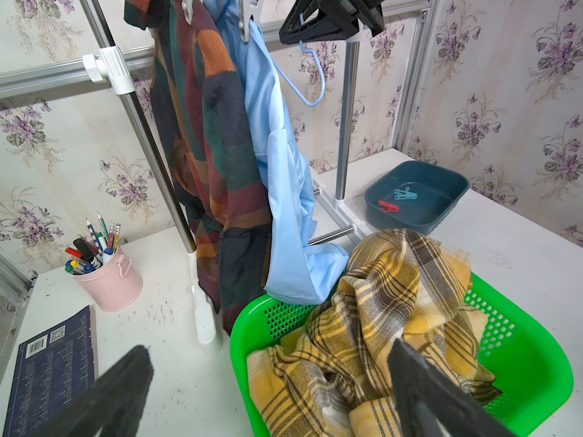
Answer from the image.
- Report the depth value at the surface at (161, 83). Use cm.
- 41.7 centimetres
- Let me know the depth of the green basket at (535, 381). Use cm.
- 32.3 centimetres
- Can you tell me which is farther away, the yellow-and-grey plaid shirt at (381, 312) or the dark plaid shirt at (216, 131)?
- the yellow-and-grey plaid shirt
- Checking: how far is the surface at (257, 115) from my camera right now, in cm?
- 22.9 centimetres
- Less than 200 centimetres between the lens and the teal clothespin at (405, 195)? Answer yes or no.
- yes
- Give me the depth of the surface at (526, 318). Use cm.
- 35.5 centimetres
